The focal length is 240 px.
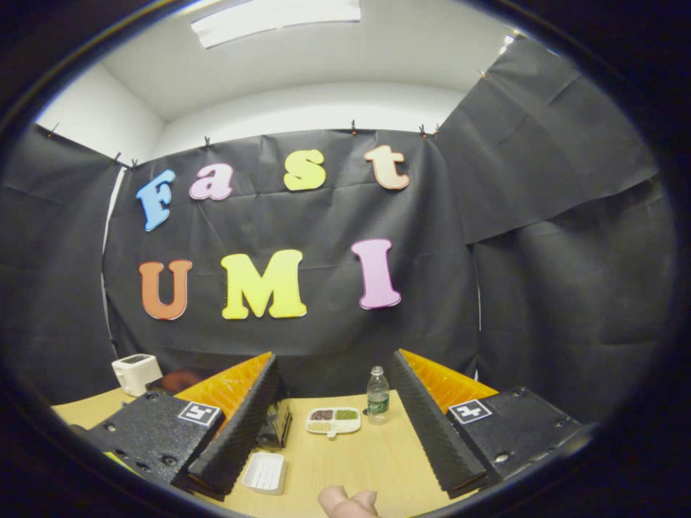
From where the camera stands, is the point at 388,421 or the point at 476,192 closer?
the point at 388,421

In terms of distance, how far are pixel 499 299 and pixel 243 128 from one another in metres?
1.65

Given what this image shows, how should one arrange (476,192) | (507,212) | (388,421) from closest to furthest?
1. (388,421)
2. (507,212)
3. (476,192)

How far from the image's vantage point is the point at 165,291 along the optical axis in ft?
2.58

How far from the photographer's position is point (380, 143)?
1020 mm

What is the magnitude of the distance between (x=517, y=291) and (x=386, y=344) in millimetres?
551

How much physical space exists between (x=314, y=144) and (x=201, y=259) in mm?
814

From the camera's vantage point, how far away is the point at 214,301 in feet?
2.79

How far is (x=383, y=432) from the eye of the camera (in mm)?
454

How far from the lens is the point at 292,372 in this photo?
0.82m

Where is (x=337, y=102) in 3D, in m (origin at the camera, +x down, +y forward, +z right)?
(-1.174, 1.202, -0.021)

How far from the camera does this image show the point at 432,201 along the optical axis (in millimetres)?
965

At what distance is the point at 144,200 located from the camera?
83.7cm

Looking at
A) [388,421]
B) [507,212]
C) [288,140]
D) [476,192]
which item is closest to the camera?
[388,421]

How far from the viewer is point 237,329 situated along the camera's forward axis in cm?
83.5

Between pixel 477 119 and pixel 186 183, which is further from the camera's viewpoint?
pixel 186 183

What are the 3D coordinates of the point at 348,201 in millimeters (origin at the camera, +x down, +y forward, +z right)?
(-277, 956, 13)

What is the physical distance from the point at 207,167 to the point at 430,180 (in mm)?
1106

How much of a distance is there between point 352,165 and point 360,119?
472 millimetres

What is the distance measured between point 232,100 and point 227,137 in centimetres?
69.8

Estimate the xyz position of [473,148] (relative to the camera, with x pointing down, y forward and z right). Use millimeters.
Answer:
(-509, 740, 533)

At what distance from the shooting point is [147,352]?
0.66 metres
